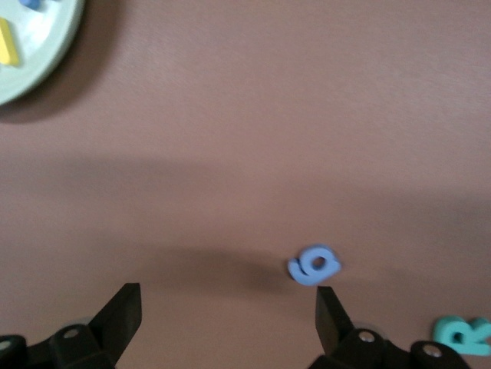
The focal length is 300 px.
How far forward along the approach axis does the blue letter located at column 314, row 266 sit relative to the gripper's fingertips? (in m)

0.051 m

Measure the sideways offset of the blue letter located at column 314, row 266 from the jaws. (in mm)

58 mm right

